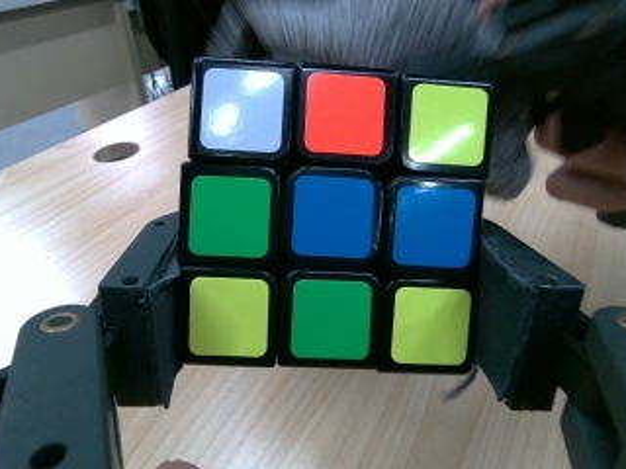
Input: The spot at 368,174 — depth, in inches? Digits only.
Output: 3.4
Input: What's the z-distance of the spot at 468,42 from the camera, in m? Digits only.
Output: 0.144
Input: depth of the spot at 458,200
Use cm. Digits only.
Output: 8.8
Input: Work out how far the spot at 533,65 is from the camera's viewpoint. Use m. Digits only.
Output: 0.145
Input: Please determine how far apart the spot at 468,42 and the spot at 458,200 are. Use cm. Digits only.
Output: 8.2
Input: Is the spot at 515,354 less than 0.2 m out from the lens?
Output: yes
